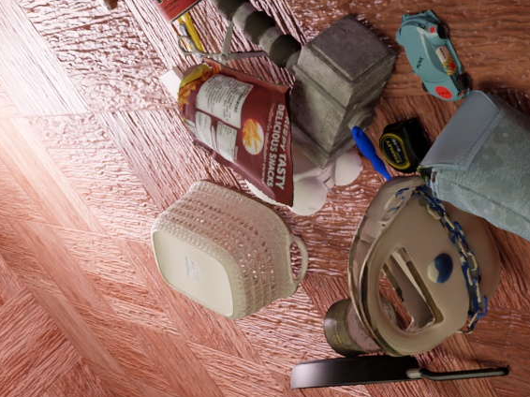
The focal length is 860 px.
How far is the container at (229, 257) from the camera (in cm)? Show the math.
Endpoints: (162, 212), (295, 292)
True size ≈ 25.2 cm
Apparent size = √((295 − 162)² + (292 − 212)²) = 155 px
Depth = focal length × true size / apparent size = 860 × 25.2 / 155 = 139.8 cm
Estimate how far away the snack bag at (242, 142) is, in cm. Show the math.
Endpoints: (184, 71), (289, 206)
True size ≈ 20.2 cm
Apparent size = √((289 − 184)² + (206 − 71)²) = 171 px
Depth = focal length × true size / apparent size = 860 × 20.2 / 171 = 101.6 cm
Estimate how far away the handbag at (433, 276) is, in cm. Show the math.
Endpoints: (416, 176), (416, 355)
True size ≈ 20.4 cm
Apparent size = 355 − 176 = 179 px
Depth = focal length × true size / apparent size = 860 × 20.4 / 179 = 98.0 cm
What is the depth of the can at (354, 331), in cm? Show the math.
Endpoints: (323, 321), (397, 321)
True size ≈ 11.3 cm
Apparent size = 397 − 323 = 74 px
Depth = focal length × true size / apparent size = 860 × 11.3 / 74 = 131.3 cm
